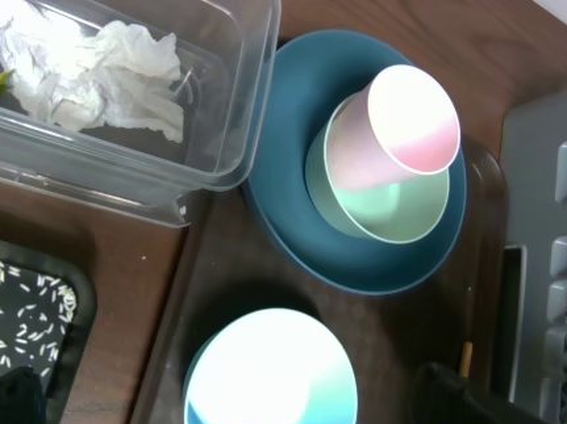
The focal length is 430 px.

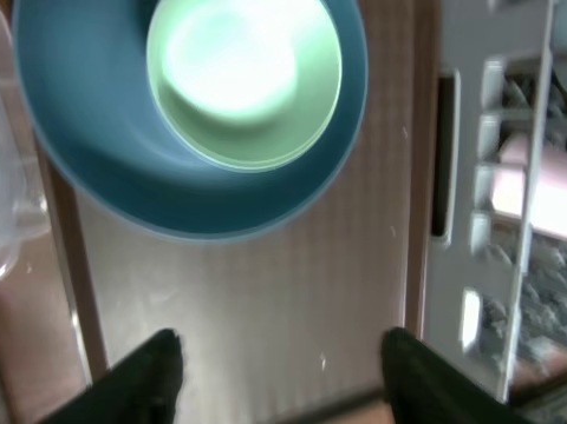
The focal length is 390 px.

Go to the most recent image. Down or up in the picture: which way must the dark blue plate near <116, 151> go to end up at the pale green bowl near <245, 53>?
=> up
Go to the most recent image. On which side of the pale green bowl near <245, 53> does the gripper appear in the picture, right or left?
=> right
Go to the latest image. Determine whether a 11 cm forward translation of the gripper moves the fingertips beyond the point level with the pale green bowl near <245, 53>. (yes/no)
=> No
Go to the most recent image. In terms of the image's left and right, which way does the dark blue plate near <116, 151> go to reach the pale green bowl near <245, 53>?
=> right
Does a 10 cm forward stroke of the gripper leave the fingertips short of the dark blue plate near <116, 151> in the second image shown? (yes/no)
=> Yes
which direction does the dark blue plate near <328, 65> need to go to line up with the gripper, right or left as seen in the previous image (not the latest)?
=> left
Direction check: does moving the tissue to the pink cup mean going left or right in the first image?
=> right
